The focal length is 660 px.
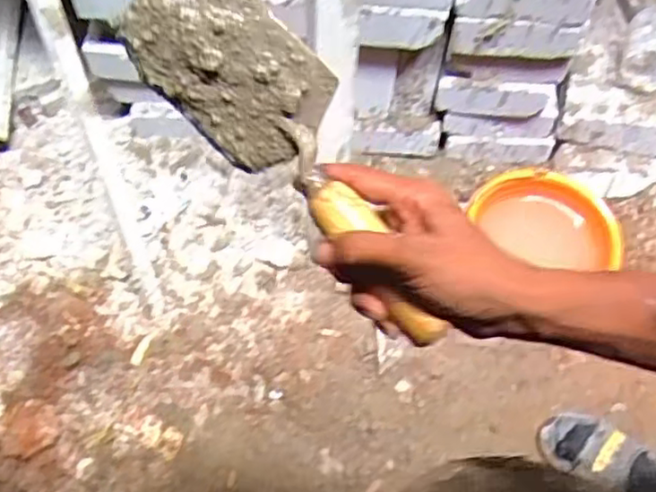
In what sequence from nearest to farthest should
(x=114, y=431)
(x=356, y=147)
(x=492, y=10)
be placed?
(x=492, y=10) → (x=114, y=431) → (x=356, y=147)

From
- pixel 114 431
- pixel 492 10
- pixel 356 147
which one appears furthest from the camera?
pixel 356 147

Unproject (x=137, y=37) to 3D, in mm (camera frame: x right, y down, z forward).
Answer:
(-125, -136, 425)

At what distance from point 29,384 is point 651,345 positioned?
1100mm

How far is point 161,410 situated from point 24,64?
2.624 ft

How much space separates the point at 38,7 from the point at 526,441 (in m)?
1.045

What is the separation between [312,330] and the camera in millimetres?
1239

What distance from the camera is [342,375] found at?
4.030ft

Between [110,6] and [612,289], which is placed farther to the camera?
[110,6]

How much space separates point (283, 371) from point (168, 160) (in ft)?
1.641

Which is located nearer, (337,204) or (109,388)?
(337,204)

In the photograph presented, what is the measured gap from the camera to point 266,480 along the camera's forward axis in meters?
1.129

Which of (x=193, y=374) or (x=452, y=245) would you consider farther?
(x=193, y=374)

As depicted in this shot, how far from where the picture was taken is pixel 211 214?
1308mm

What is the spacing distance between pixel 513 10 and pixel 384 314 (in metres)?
0.790

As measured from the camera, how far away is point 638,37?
1.237m

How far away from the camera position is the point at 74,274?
4.132ft

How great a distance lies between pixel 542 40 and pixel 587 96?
0.245 meters

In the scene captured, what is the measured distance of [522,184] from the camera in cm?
118.6

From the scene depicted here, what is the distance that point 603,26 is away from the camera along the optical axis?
1.535 m

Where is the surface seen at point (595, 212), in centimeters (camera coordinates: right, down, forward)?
(46.7, -5.9, 119.9)

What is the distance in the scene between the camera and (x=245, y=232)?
1.288 m

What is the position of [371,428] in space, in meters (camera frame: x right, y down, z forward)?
(0.075, 0.324, 1.191)
